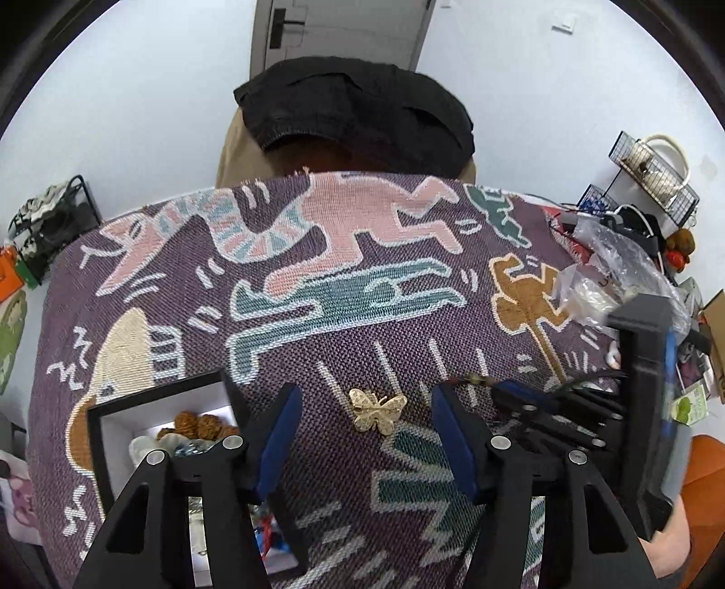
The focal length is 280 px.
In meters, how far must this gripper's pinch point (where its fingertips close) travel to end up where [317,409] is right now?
0.072

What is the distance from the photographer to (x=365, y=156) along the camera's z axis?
1.499 ft

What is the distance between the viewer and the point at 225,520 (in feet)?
0.155

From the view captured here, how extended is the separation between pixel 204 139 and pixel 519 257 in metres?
1.442

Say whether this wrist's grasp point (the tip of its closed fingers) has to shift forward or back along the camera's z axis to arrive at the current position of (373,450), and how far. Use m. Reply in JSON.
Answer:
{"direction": "forward", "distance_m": 0.046}

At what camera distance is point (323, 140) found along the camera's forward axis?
40.9cm

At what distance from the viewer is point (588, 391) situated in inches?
6.50

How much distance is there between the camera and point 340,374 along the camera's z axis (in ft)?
0.669

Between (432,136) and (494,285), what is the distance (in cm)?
33.2

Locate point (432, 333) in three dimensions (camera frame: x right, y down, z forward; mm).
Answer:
(59, 16, 240)

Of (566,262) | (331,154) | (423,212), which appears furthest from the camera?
(331,154)

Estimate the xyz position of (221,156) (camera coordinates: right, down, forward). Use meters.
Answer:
(-0.261, -0.290, 0.400)

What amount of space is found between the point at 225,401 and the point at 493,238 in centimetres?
36.0

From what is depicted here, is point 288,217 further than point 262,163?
No

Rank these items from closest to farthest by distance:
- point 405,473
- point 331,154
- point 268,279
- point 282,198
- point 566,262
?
point 405,473 → point 268,279 → point 282,198 → point 566,262 → point 331,154

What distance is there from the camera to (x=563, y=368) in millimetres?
244

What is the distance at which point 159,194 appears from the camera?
1141mm

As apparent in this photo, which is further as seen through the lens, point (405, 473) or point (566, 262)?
point (566, 262)

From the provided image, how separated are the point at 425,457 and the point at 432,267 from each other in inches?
7.41

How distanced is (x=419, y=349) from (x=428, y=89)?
519mm

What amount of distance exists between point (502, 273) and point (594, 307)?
5.52 inches

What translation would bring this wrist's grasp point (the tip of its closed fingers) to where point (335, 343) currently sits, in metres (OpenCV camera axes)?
(-0.023, -0.012, 0.087)

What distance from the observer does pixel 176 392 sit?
0.414ft

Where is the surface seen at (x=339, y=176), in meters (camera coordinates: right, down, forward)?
(-0.029, -0.157, 0.289)

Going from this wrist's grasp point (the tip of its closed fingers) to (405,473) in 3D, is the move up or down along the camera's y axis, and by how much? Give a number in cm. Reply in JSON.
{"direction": "down", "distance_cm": 7.5}

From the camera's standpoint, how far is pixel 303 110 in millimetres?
350
